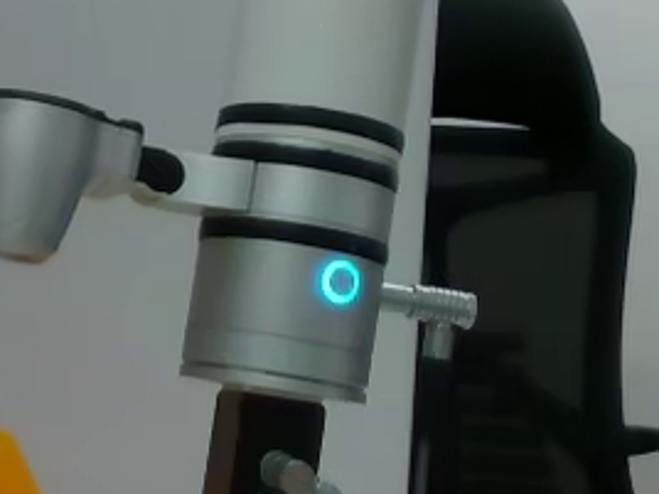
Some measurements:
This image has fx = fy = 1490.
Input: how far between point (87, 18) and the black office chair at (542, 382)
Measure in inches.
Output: about 44.1 in
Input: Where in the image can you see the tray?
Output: no tray in this image
